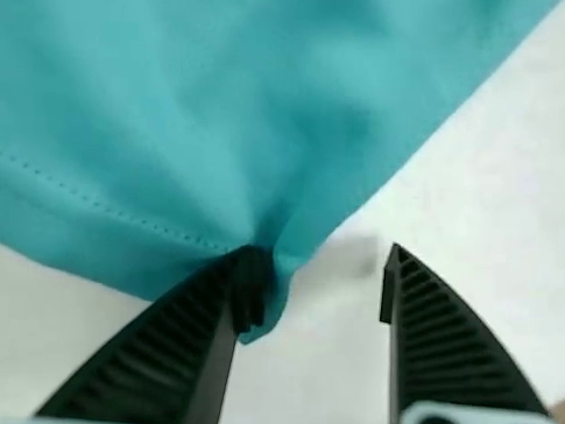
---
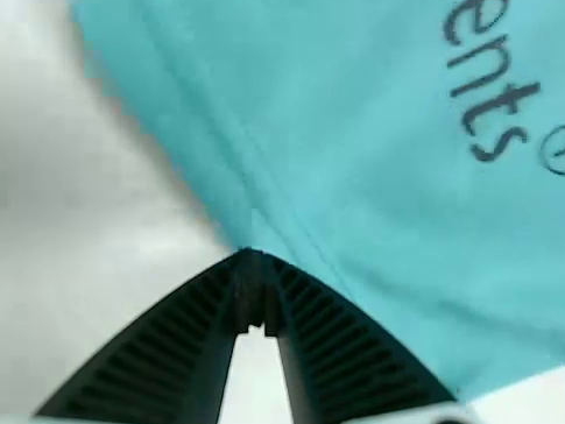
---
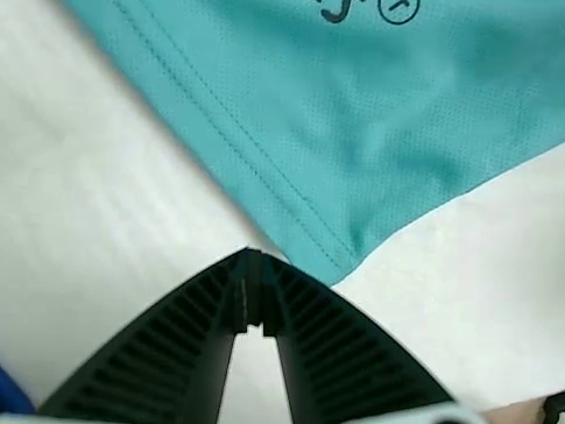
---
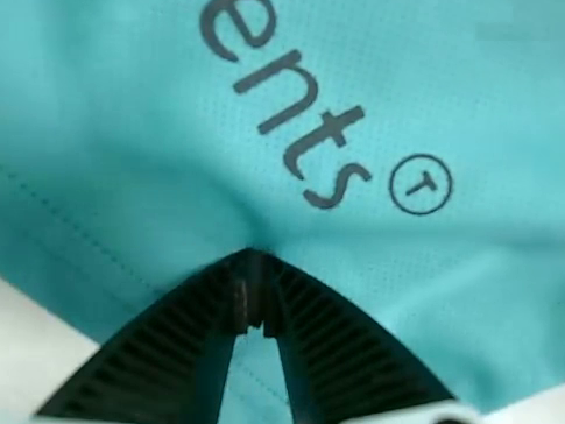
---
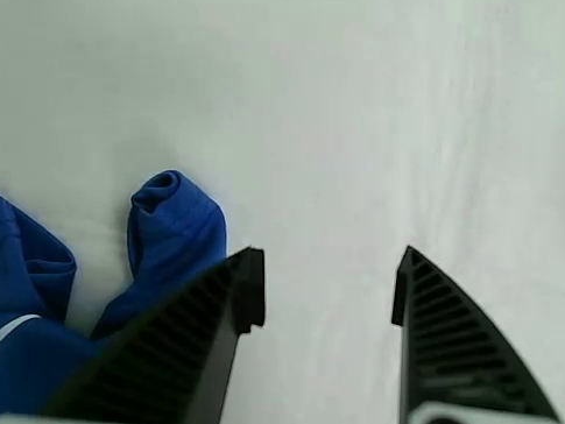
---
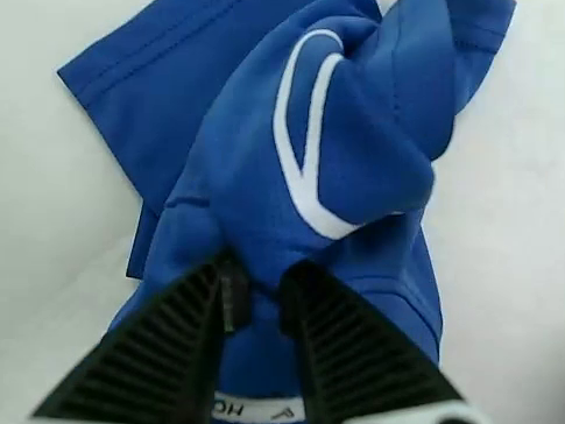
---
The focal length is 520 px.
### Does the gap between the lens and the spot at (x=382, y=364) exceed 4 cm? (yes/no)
Yes

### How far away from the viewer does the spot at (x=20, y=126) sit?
23.0 cm

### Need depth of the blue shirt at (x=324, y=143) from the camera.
12.4 cm

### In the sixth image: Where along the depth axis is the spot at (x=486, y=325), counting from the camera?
22.5 cm

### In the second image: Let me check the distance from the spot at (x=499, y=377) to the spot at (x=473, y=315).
3.3 cm

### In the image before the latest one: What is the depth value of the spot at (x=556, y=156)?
21.0 cm

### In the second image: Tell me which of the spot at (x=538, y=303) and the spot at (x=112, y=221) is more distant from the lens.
The spot at (x=538, y=303)

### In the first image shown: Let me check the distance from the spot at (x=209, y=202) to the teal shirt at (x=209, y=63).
3.2 cm

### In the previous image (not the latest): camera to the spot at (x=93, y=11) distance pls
23.2 cm

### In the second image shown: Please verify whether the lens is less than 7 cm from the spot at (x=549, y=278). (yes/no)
No

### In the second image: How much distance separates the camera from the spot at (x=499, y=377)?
18.5 cm

